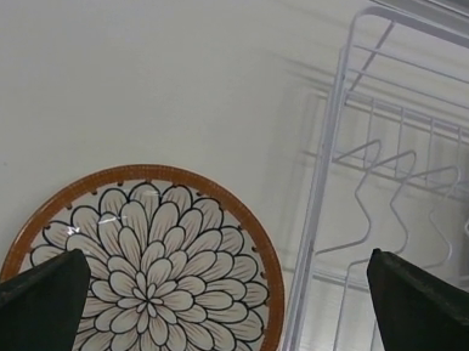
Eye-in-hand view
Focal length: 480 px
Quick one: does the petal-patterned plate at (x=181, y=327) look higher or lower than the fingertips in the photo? lower
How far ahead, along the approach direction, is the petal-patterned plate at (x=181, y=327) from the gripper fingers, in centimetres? 8.3 centimetres
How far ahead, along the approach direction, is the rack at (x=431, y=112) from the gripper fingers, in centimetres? 29.9 centimetres
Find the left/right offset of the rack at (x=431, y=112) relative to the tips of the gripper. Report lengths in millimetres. right 198 millimetres
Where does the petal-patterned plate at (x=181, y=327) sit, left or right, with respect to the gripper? left
